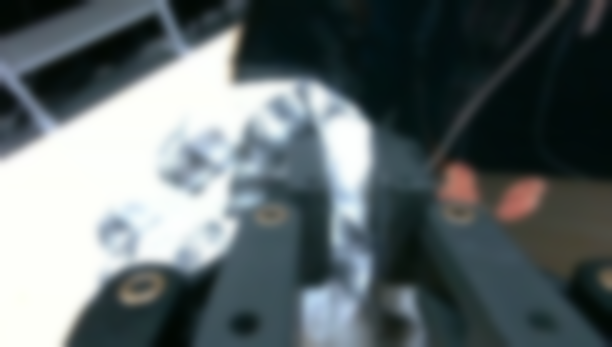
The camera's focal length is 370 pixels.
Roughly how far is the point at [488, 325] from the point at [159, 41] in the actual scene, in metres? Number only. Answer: 2.430
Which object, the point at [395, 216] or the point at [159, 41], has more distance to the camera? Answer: point at [159, 41]
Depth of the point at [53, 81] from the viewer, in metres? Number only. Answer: 1.819
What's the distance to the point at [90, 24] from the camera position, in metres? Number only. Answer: 1.690
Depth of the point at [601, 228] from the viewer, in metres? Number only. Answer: 0.202
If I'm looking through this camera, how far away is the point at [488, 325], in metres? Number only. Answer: 0.050
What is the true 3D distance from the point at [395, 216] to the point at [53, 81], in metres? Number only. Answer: 2.195
